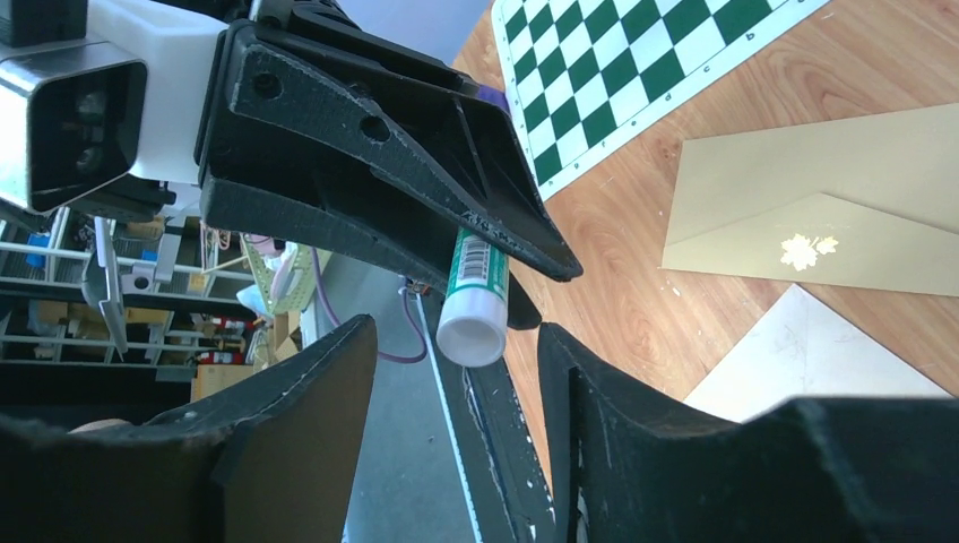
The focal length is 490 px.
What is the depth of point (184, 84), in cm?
15.1
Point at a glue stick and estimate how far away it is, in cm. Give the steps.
Position in the image: (471, 333)
Edge pixels: (447, 294), (506, 306)
Size in pixels = √((506 − 447)² + (306 − 294)²) = 60 px
Physical size ≈ 1.8 cm
Distance from the camera = focal length × physical size ÷ size in pixels = 490 × 1.8 ÷ 60 = 14.7 cm
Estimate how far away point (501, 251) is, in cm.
16.1
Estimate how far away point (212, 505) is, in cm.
5.9
